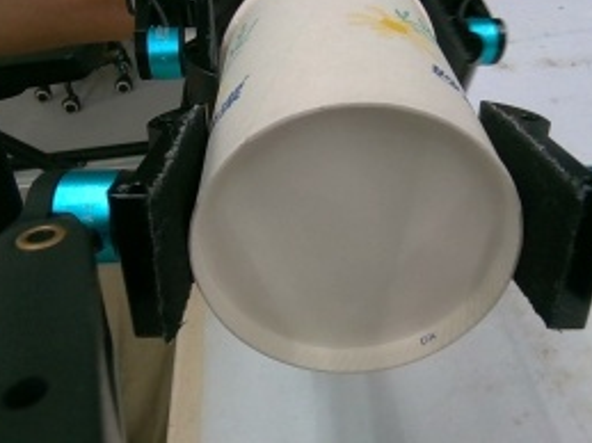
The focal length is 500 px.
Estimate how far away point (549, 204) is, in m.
0.079
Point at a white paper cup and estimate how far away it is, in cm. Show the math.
Pixel: (355, 231)
Edges: (189, 246), (469, 105)
Apparent size = sqrt((469 - 189)^2 + (246 - 105)^2) = 313 px
Actual size: about 5.2 cm
Depth = focal length * actual size / apparent size = 500 * 5.2 / 313 = 8.3 cm
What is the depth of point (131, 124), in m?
1.636
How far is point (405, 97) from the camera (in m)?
0.074
